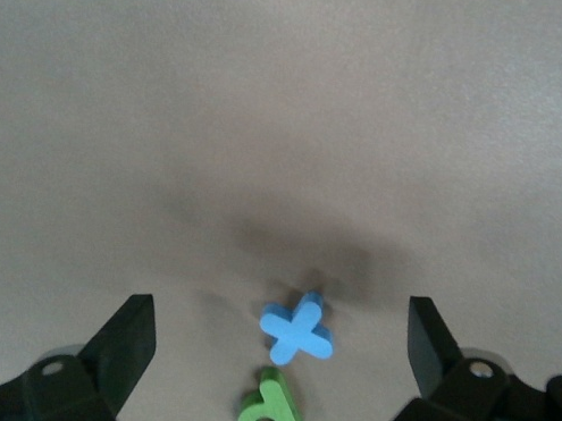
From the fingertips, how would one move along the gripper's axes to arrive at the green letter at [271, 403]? Left 0.004 meters, then down 0.035 meters, then forward 0.003 meters.
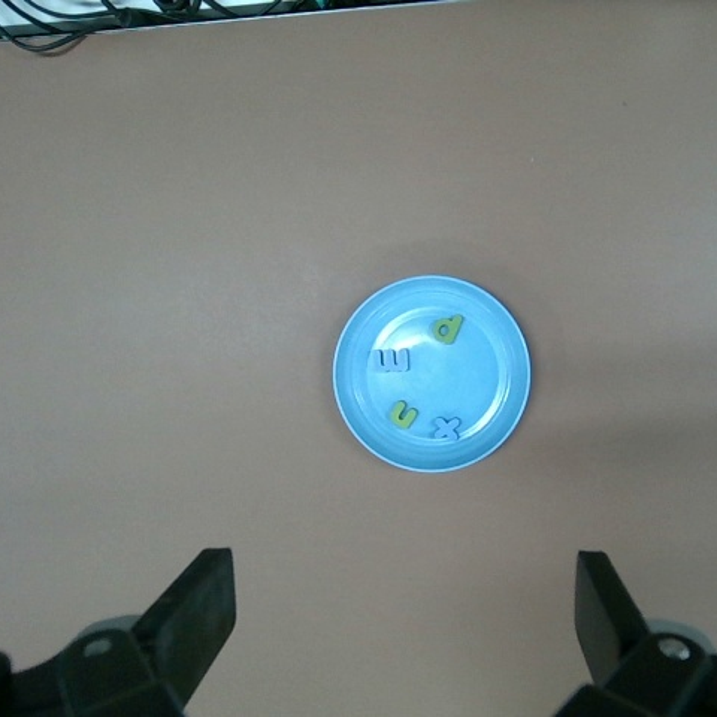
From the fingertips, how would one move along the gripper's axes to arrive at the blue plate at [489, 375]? Right 0.060 meters, then up 0.012 meters, then forward 0.443 meters.
